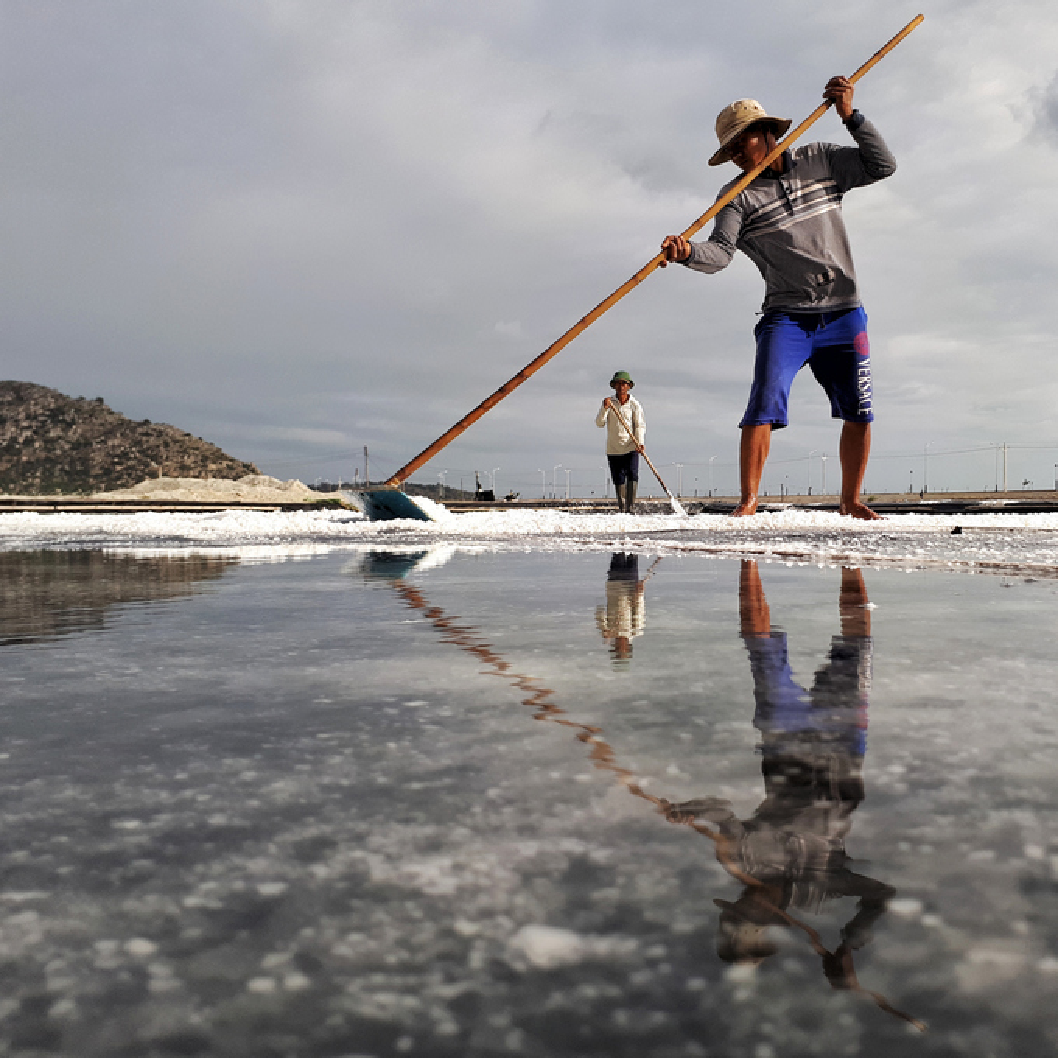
est. distance the surface at (733, 872) to the man raking salt at (798, 279)	3.35m.
farther from camera (the surface at (733, 872) vs the gray striped long-sleeve shirt at (800, 223))	The gray striped long-sleeve shirt at (800, 223).
which farther the surface at (475, 870) vs the man raking salt at (798, 279)	The man raking salt at (798, 279).
distance camera to the wide-brim straw hat at (741, 123)	4.90m.
nearer item, the surface at (809, 224) vs the surface at (486, 878)	The surface at (486, 878).
direct distance the gray striped long-sleeve shirt at (800, 223)–the surface at (486, 878)	3.54m.
Distance (the surface at (475, 870), the wide-brim straw hat at (741, 123))	3.66m.
